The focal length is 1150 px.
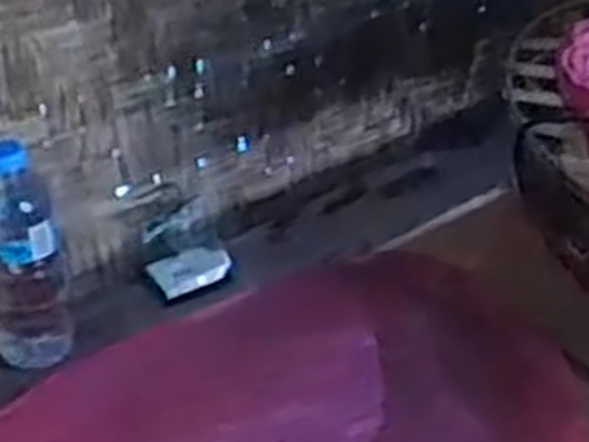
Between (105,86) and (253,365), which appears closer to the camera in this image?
(253,365)

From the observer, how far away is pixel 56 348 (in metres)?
1.109

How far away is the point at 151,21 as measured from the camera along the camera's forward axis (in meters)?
1.079

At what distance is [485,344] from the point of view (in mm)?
990

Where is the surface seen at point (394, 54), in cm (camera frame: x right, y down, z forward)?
(11.5, -19.0, 132.9)

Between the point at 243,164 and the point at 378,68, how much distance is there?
0.208 meters

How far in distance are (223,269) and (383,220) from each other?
205 millimetres

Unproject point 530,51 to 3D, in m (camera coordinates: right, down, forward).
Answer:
(0.186, -0.134, 0.907)

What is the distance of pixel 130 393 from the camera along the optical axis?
0.955 meters

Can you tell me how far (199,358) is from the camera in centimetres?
99.8

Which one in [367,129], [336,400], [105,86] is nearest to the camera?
[336,400]

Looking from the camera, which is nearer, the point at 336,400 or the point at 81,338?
the point at 336,400

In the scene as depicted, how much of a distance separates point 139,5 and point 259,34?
152mm

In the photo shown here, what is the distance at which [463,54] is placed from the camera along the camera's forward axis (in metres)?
1.407

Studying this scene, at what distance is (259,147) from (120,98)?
193 millimetres

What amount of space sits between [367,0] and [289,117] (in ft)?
0.500

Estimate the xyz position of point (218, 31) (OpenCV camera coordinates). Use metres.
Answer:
(-0.072, -0.182, 1.140)

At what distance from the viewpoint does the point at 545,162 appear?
827mm

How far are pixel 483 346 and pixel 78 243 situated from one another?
0.404 meters

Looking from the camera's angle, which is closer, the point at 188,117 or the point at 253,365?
the point at 253,365

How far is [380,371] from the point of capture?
0.932 meters

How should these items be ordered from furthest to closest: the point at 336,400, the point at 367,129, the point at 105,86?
the point at 367,129
the point at 105,86
the point at 336,400

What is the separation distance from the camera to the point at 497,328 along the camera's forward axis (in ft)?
3.224
